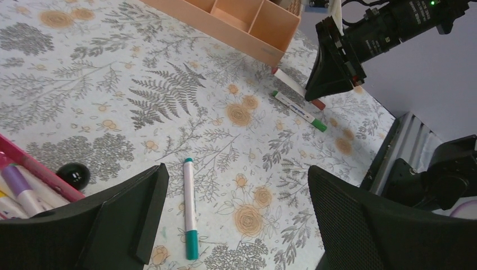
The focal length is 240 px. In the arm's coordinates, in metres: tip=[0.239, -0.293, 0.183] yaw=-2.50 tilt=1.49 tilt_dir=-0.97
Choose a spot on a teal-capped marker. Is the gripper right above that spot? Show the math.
Teal-capped marker: pixel (189, 208)
Spot straight below the gripper: (181, 231)
Error right in the picture: about 0.004 m
Error up in the picture: about 0.024 m
Picture right, in the arm's axes = (cos(yaw), sin(yaw)) = (cos(-2.50), sin(-2.50)) = (-0.801, -0.598)
Picture up, in the arm's axes = (-sin(yaw), cos(yaw)) = (0.598, -0.801)
Move = error right * picture right + error up * picture up = 0.004 * (-0.801, -0.598) + 0.024 * (0.598, -0.801) = (0.011, -0.022) m
Goal = tip + move = (0.239, -0.293) + (0.011, -0.022) = (0.250, -0.315) m
Length of the move = sqrt(0.011^2 + (-0.022)^2) = 0.025 m
Lined up (within 0.02 m)? 0.025 >= 0.02, so no
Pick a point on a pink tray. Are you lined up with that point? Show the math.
Pink tray: pixel (39, 171)
Spot straight below the gripper: (181, 231)
Error right in the picture: about -0.146 m
Error up in the picture: about 0.033 m
Picture right, in the arm's axes = (cos(yaw), sin(yaw)) = (cos(-2.50), sin(-2.50)) = (-0.801, -0.598)
Picture up, in the arm's axes = (-sin(yaw), cos(yaw)) = (0.598, -0.801)
Move = error right * picture right + error up * picture up = -0.146 * (-0.801, -0.598) + 0.033 * (0.598, -0.801) = (0.137, 0.061) m
Goal = tip + move = (0.239, -0.293) + (0.137, 0.061) = (0.376, -0.232) m
Length of the move = sqrt(0.137^2 + 0.061^2) = 0.150 m
Lined up (within 0.02 m)? 0.150 >= 0.02, so no
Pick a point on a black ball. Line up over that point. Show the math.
Black ball: pixel (73, 175)
Spot straight below the gripper: (181, 231)
Error right in the picture: about -0.119 m
Error up in the picture: about 0.035 m
Picture right, in the arm's axes = (cos(yaw), sin(yaw)) = (cos(-2.50), sin(-2.50)) = (-0.801, -0.598)
Picture up, in the arm's axes = (-sin(yaw), cos(yaw)) = (0.598, -0.801)
Move = error right * picture right + error up * picture up = -0.119 * (-0.801, -0.598) + 0.035 * (0.598, -0.801) = (0.116, 0.043) m
Goal = tip + move = (0.239, -0.293) + (0.116, 0.043) = (0.355, -0.250) m
Length of the move = sqrt(0.116^2 + 0.043^2) = 0.124 m
Lined up before moving (within 0.02 m)? 0.124 >= 0.02, so no
